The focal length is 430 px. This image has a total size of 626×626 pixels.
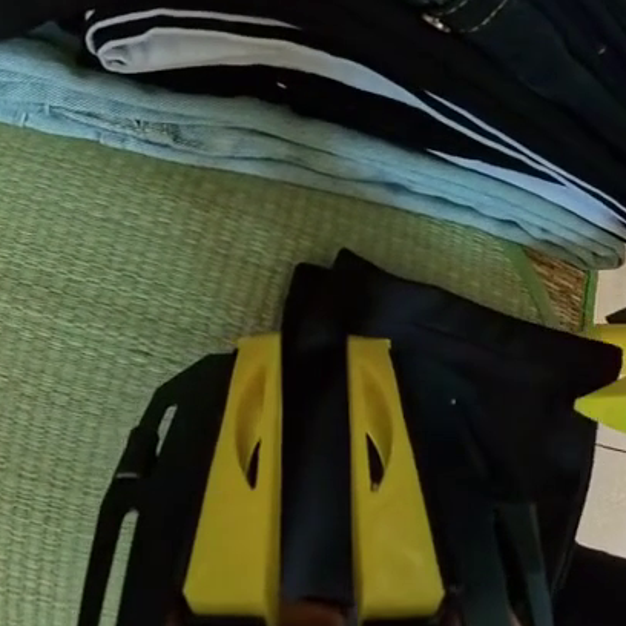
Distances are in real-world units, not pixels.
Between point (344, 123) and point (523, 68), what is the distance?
0.103 metres

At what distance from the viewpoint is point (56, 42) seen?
0.177 metres

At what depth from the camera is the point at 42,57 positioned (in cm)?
17.6

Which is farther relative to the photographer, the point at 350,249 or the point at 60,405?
the point at 350,249

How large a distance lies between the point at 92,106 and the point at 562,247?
34.5 cm

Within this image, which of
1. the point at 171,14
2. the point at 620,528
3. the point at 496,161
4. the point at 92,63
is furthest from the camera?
the point at 620,528

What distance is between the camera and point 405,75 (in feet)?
0.548

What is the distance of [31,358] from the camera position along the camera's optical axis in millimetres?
210

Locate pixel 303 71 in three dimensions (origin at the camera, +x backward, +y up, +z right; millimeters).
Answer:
(-185, 112, -5)

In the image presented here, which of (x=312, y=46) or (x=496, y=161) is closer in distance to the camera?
(x=312, y=46)

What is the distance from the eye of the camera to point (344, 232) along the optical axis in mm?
279

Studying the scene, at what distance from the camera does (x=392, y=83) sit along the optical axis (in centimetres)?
17.9

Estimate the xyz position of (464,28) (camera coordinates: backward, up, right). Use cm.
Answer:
(-13.7, 10.7, 5.5)

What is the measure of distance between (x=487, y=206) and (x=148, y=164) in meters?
0.223

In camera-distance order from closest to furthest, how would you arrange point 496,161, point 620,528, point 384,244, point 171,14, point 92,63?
point 171,14, point 92,63, point 496,161, point 384,244, point 620,528

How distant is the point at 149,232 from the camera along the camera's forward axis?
0.240 m

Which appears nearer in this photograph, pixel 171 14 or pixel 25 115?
pixel 171 14

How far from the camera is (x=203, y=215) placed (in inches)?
9.91

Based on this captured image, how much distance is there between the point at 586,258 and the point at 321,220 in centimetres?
22.9

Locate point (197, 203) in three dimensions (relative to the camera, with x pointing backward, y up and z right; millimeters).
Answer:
(-251, 67, -69)

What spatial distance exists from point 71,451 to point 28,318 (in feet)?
0.258

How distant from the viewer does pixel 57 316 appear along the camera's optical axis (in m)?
0.217

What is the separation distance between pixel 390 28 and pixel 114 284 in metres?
0.188
